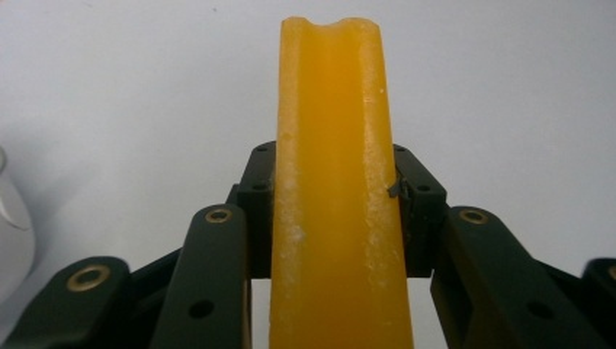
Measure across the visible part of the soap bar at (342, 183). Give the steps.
True span ~ 3.0 cm
Edges: (275, 183), (392, 183)
Span in the image = 392 - 275 = 117 px
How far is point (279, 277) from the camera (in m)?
0.072
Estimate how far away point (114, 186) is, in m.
0.209
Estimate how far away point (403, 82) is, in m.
0.244
